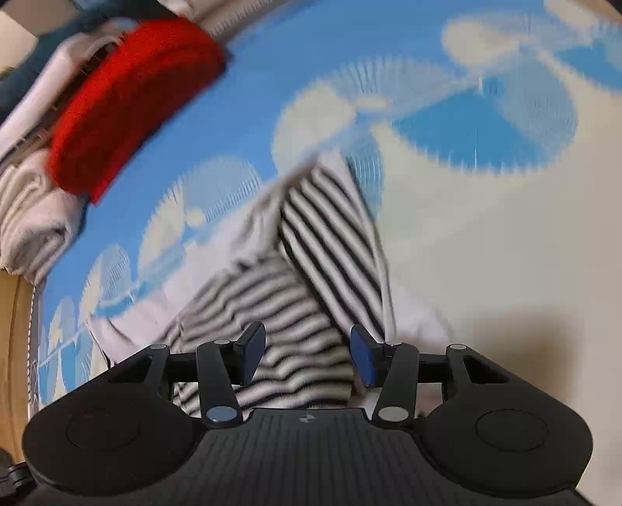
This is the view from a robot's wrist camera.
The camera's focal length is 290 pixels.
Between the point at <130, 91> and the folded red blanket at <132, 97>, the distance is 2.2 centimeters.
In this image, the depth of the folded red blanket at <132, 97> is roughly 50.6 centimeters.
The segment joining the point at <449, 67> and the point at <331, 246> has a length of 30.2 centimeters.
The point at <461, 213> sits 23.7 centimeters from the camera.
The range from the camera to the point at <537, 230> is 19.7 centimeters.
